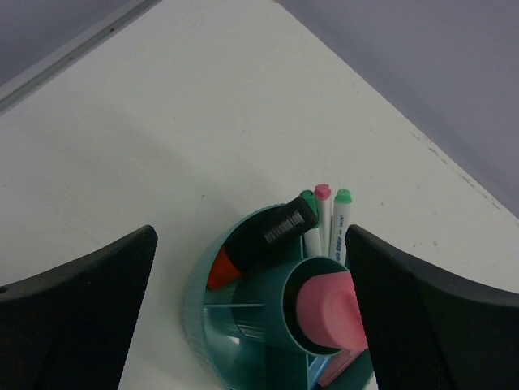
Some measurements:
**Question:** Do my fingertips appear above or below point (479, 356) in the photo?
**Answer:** above

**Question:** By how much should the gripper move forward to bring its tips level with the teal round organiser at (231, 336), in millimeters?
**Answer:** 10 mm

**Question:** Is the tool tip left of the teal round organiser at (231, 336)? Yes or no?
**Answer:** no

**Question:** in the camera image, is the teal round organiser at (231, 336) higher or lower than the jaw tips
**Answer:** lower

